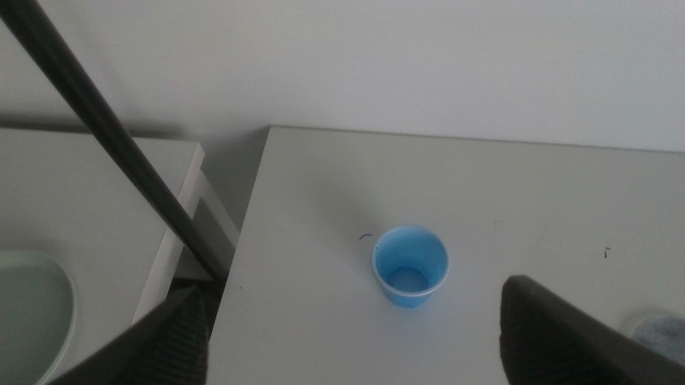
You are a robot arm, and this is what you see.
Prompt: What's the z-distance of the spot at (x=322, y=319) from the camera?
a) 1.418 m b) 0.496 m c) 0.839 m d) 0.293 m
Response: b

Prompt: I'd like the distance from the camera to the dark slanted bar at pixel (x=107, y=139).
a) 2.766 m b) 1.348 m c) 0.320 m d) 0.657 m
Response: c

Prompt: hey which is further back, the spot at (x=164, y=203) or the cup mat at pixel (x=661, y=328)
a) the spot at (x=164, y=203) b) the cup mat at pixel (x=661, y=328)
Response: b

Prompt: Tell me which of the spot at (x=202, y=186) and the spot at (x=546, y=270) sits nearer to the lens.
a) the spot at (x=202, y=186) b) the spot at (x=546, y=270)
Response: b

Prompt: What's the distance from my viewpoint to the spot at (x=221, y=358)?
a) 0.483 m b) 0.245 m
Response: a

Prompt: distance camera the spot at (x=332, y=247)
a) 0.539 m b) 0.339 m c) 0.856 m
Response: a

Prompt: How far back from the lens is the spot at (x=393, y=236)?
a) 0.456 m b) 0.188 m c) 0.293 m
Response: a

